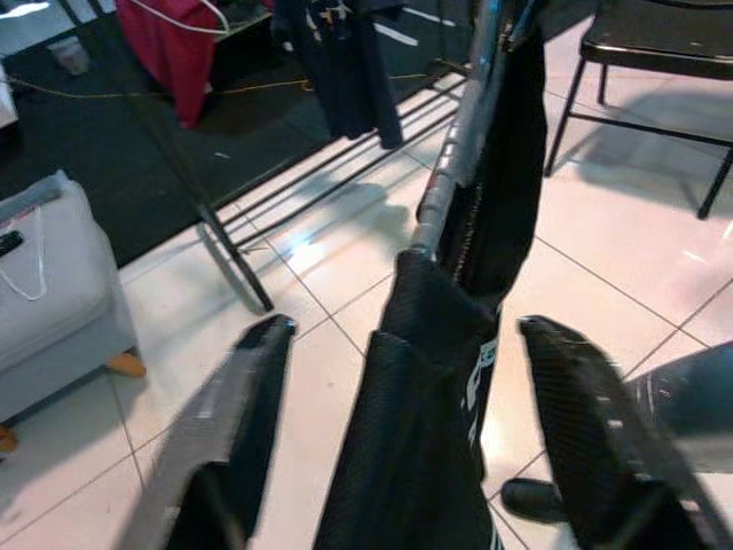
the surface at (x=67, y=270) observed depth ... 90.9 cm
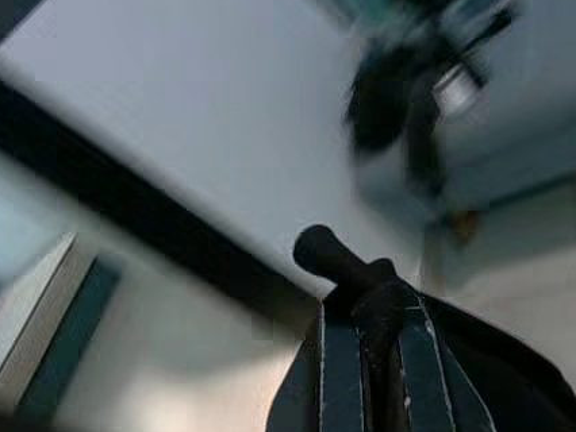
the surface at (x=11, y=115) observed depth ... 79.3 cm
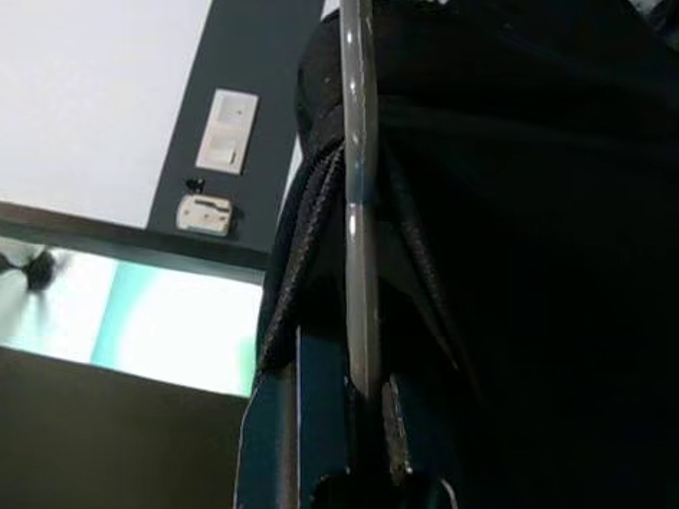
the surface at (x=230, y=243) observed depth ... 93.4 cm
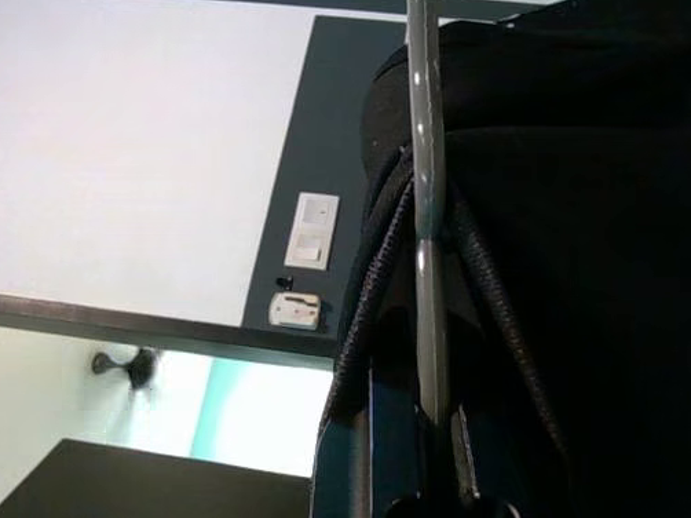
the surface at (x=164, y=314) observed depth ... 101.9 cm
